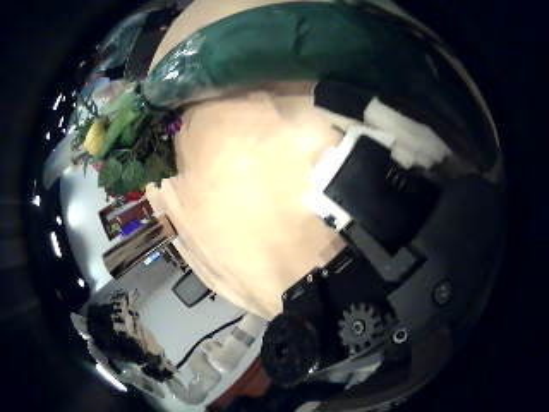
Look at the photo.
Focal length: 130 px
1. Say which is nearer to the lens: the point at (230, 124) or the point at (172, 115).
point at (230, 124)
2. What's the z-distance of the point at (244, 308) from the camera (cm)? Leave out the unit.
40.4
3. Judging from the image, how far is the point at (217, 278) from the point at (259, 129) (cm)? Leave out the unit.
44.3
